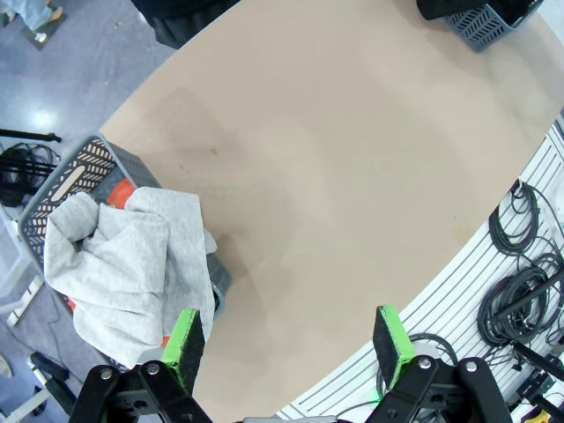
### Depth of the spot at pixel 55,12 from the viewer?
roughly 1353 mm

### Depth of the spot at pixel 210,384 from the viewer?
roughly 509 mm

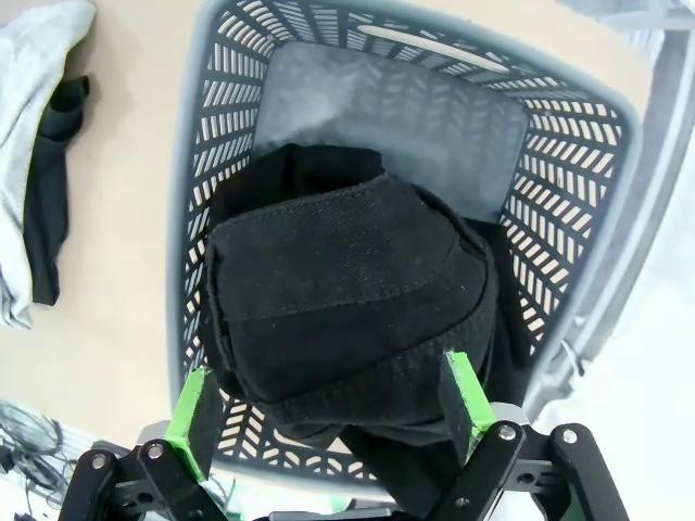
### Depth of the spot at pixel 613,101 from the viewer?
roughly 154 mm

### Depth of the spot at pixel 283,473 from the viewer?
roughly 265 mm

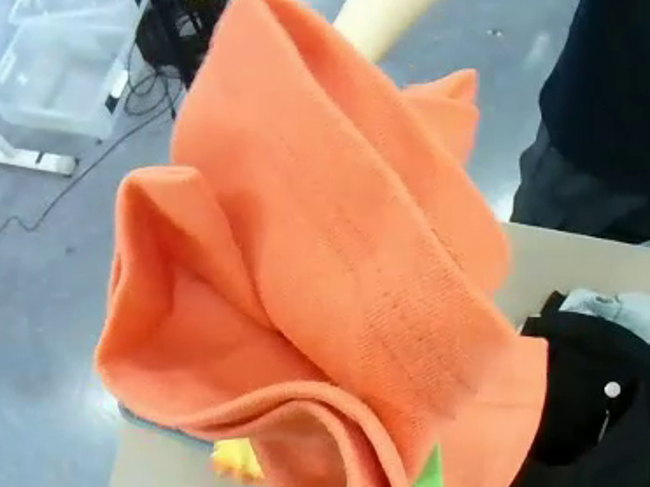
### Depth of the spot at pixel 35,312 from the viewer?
roughly 1844 mm

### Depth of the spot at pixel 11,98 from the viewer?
roughly 2029 mm

